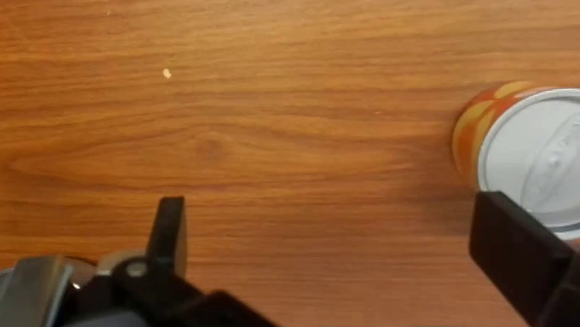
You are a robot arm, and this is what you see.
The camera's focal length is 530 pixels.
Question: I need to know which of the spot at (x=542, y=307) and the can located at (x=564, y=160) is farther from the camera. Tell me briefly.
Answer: That's the can located at (x=564, y=160).

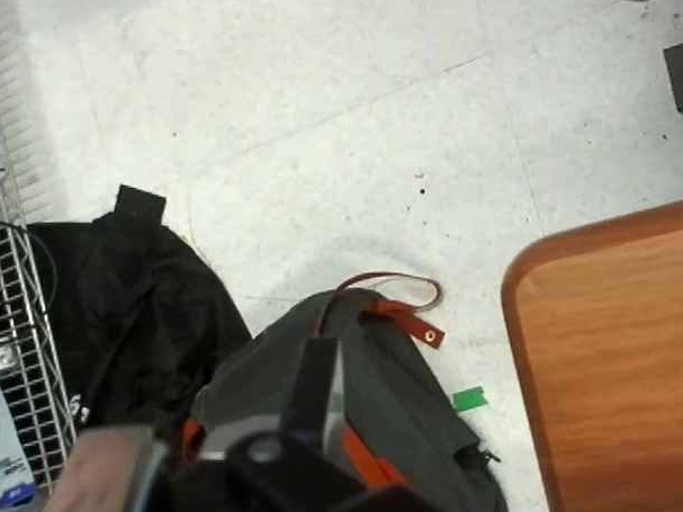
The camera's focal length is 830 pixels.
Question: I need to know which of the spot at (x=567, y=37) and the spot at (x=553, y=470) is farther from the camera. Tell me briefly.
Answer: That's the spot at (x=567, y=37).

